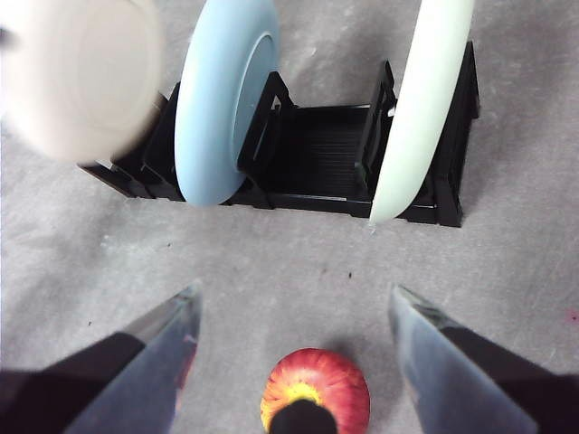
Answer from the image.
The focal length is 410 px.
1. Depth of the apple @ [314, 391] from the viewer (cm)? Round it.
approx. 26 centimetres
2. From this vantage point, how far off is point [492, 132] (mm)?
approx. 350 millimetres
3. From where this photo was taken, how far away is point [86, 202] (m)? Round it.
approx. 0.56 metres
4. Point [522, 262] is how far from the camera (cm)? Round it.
approx. 30 centimetres
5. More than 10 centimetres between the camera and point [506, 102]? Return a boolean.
true
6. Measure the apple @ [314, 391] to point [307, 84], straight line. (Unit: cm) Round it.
approx. 34 centimetres
